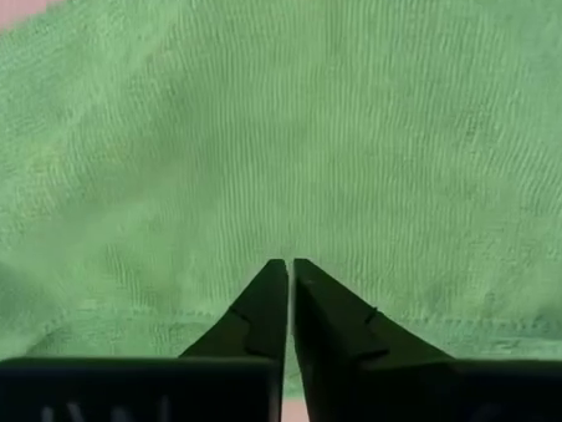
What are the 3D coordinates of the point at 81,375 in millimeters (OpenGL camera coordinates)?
(-17, -14, -33)

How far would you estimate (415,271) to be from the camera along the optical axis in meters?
0.141

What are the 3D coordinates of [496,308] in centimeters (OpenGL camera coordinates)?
(7.3, -3.3, -14.2)

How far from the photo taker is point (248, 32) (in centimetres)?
12.8

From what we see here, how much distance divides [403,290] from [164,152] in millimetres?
95

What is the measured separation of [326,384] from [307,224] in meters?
0.076

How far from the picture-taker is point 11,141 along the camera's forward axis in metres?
0.139

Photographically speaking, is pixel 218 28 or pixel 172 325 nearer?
pixel 218 28

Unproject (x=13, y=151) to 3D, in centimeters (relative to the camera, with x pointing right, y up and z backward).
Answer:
(-9.8, 2.2, -13.9)

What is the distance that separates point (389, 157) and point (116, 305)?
0.112 m

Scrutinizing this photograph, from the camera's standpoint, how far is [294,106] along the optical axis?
0.134 metres

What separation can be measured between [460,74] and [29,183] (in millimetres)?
148

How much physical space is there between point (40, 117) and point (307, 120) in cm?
9.5

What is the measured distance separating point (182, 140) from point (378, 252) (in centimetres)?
7.8

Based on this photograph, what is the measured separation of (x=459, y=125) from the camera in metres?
0.133

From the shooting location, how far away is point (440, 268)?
0.463ft

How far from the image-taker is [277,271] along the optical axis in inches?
3.90

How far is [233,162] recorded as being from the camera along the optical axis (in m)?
0.138

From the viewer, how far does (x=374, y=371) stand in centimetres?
5.4
